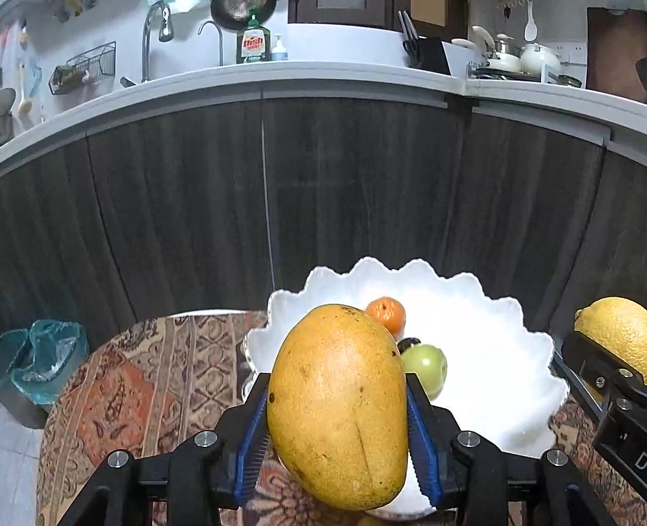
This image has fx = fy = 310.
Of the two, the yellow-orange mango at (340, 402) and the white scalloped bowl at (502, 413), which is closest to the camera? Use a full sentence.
Of the white scalloped bowl at (502, 413) and the yellow-orange mango at (340, 402), the one nearer the lens is the yellow-orange mango.
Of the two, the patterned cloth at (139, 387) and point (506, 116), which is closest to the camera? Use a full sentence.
Of point (506, 116) and the patterned cloth at (139, 387), the one nearer the lens is the patterned cloth at (139, 387).
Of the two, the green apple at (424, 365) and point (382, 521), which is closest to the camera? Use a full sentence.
Of point (382, 521) and the green apple at (424, 365), the one nearer the lens is point (382, 521).
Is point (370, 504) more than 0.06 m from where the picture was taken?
yep
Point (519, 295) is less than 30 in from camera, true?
yep
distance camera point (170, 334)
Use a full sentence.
The estimated depth of point (170, 334) from the camera is 34.4 cm.
